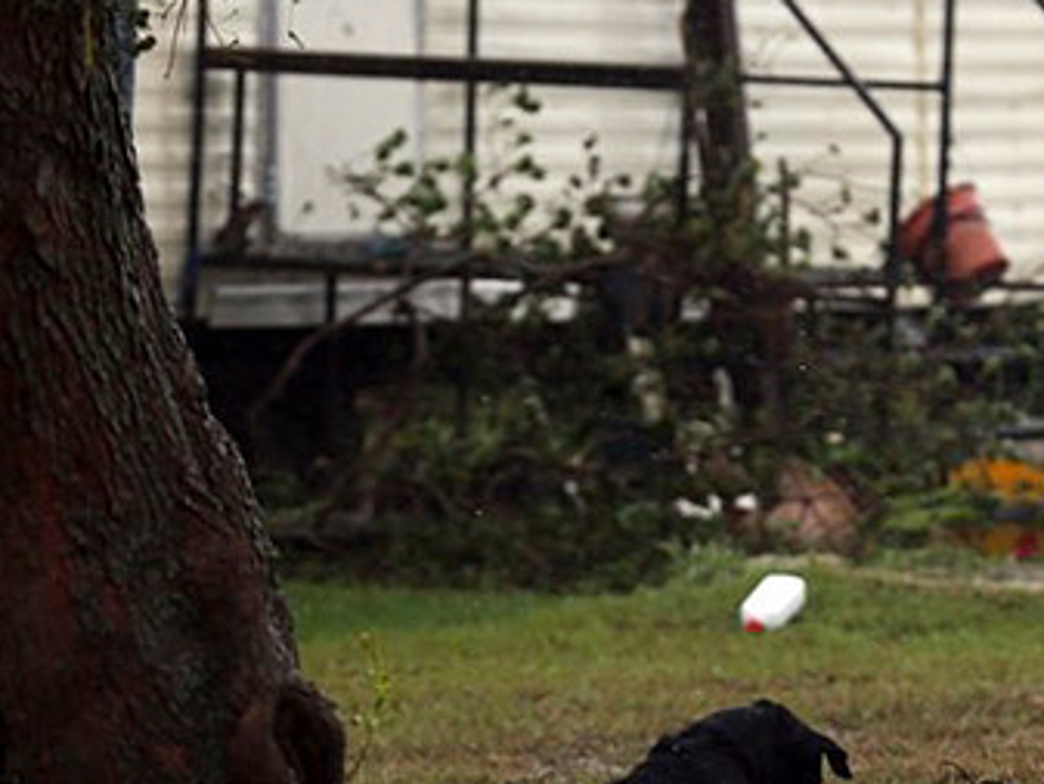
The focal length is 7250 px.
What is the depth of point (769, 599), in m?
31.000
